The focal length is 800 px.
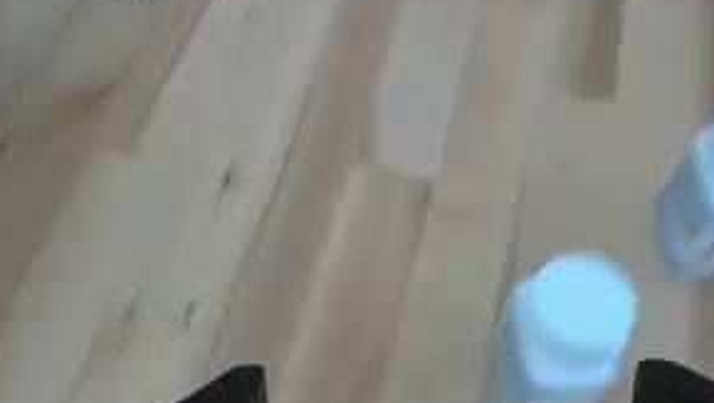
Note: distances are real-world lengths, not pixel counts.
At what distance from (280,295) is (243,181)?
0.069 m

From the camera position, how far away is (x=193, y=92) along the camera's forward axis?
45.1cm

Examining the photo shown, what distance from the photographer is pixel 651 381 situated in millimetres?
100

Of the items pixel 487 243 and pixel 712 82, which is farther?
pixel 712 82

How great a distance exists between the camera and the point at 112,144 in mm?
428

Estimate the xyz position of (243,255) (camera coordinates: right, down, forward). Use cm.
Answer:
(-5.6, 2.7, 39.4)

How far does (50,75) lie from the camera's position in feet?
1.491

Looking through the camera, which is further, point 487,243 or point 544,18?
point 544,18

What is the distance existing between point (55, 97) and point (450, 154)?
8.58 inches

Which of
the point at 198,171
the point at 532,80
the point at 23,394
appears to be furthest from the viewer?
the point at 532,80

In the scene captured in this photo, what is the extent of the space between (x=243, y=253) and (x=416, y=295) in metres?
0.087

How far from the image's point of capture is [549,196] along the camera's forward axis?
421mm

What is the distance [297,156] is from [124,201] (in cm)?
9.2

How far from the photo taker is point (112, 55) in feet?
1.521

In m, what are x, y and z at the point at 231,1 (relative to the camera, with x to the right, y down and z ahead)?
(-0.075, -0.119, 0.492)

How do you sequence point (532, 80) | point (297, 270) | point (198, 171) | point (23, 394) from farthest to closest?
point (532, 80) → point (198, 171) → point (297, 270) → point (23, 394)

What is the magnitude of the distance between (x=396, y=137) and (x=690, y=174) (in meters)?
0.152

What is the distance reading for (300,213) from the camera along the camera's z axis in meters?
0.408

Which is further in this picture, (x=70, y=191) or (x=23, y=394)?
(x=70, y=191)

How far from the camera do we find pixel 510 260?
1.305 feet

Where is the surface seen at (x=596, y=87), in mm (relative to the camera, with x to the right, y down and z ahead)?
(139, -65, 466)

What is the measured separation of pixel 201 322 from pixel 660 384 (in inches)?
11.77

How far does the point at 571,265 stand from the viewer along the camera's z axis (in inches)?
11.81
